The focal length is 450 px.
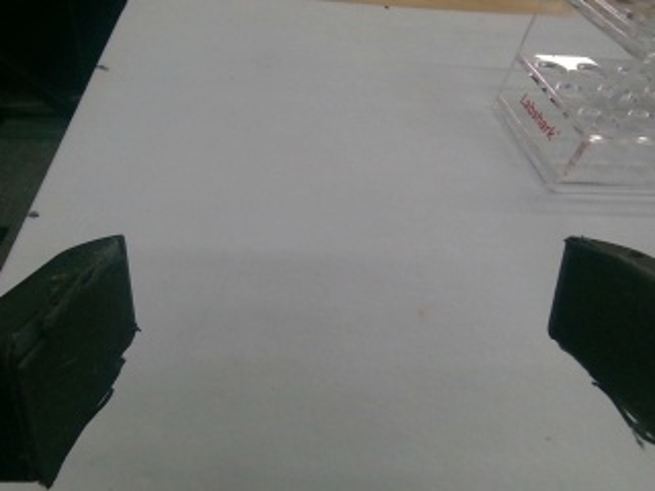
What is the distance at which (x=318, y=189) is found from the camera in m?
0.208

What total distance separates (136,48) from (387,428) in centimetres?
27.0

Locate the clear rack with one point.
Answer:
(623, 123)

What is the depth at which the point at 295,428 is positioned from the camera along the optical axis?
0.133 m

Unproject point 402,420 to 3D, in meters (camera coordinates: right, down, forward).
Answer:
(0.023, 0.055, 0.140)

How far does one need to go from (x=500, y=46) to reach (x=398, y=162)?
0.608 feet

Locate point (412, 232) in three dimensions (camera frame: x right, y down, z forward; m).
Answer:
(0.037, -0.006, 0.198)

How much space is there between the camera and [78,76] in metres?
1.155

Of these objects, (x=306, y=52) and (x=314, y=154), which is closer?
(x=314, y=154)

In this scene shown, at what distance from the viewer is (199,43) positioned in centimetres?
29.1

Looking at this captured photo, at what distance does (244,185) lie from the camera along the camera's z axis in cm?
20.3

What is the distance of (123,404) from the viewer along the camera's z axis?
129 mm

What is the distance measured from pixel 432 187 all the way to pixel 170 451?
0.532ft

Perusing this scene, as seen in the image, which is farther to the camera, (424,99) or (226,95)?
(424,99)

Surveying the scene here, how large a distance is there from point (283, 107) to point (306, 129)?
24 millimetres

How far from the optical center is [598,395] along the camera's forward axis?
0.515 feet

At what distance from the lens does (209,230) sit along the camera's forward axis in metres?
0.182

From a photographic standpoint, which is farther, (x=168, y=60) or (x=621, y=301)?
(x=168, y=60)
